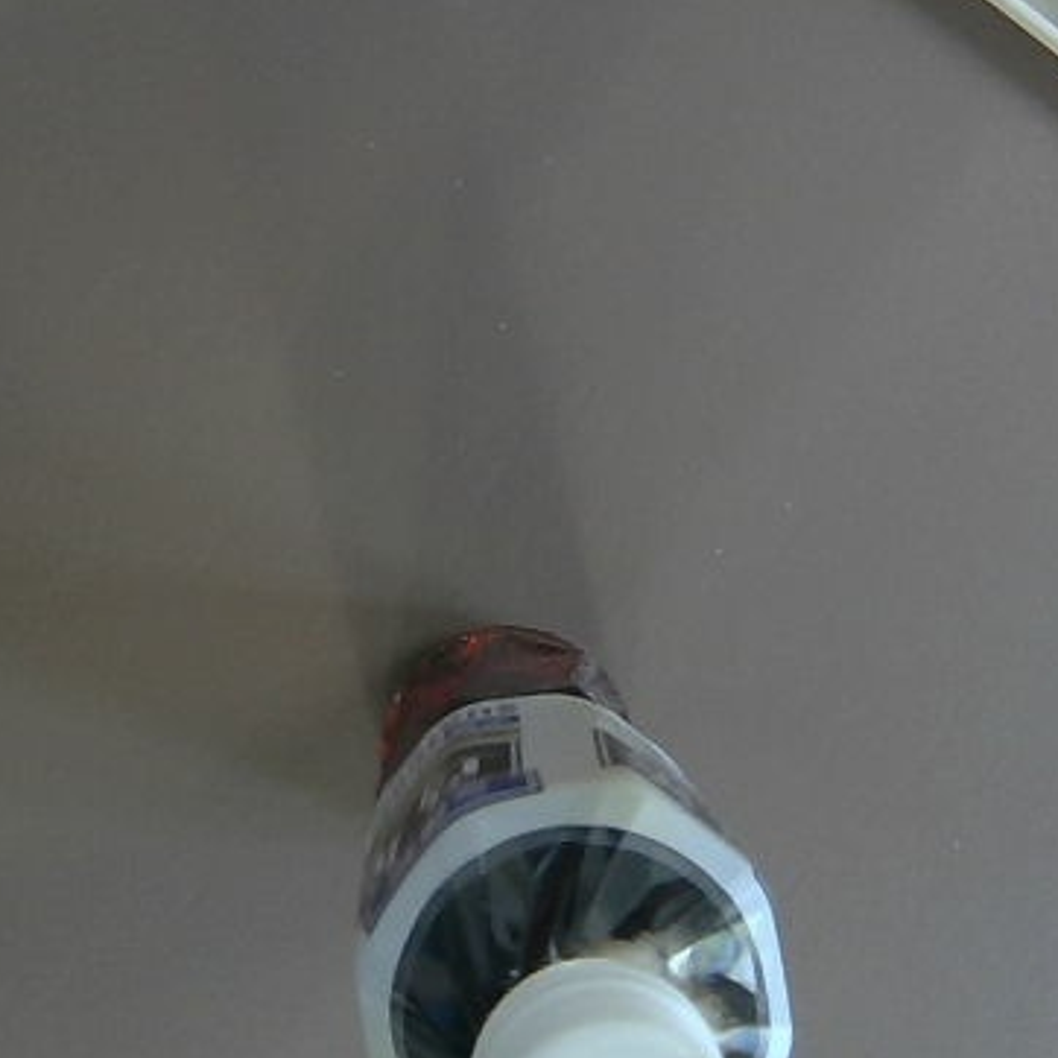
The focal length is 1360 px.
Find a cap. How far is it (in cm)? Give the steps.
Location: (594, 1036)
Edge pixels: (480, 1034), (714, 1034)
Apparent span = 714 - 480 = 234 px
Physical span ≈ 3.1 cm
Distance = focal length · physical span / apparent span = 1360 · 3.1 / 234 = 18.0 cm
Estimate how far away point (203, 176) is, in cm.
36.0
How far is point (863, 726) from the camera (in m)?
0.37
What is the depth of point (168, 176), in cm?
36.0
